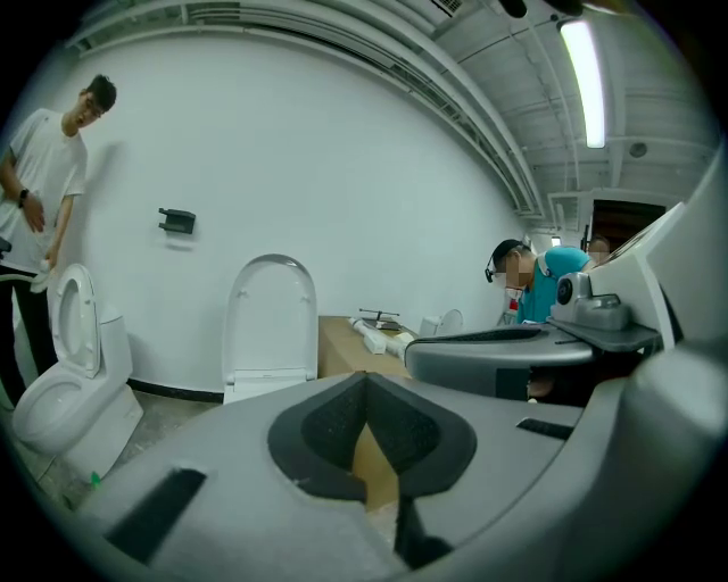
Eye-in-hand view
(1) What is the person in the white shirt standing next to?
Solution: The person in the white shirt is standing next to a white toilet.
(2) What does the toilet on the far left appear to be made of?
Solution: It appears to be made of white glazed ceramic.
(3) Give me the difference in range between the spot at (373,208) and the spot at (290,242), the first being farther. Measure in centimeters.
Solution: 19.8
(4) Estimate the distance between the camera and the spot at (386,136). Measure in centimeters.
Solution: 103.9
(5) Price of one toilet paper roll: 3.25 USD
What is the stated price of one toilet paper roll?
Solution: 3.25 USD
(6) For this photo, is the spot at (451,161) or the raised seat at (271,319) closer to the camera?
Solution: raised seat at (271,319)
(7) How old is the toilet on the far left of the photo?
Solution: The age of that toilet cannot be determined from the photo.
